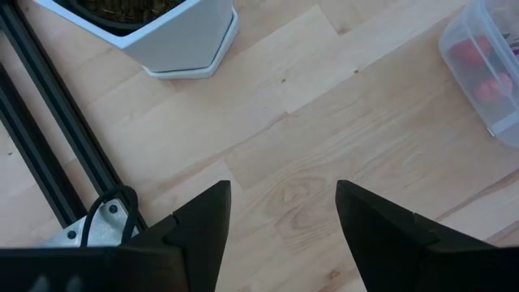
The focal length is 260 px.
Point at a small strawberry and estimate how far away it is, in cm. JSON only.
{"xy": [492, 89], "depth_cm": 25.0}
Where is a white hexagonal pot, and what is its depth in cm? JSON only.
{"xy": [179, 45], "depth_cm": 22.0}
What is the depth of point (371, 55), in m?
0.303
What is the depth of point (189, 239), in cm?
6.1
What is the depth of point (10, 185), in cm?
31.8
